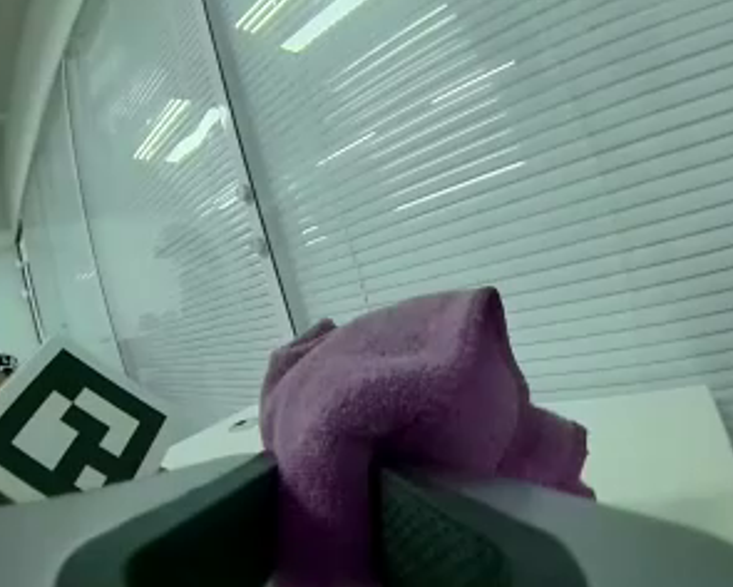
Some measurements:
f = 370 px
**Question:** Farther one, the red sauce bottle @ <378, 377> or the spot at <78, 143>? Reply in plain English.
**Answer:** I can't find the red sauce bottle in this picture.

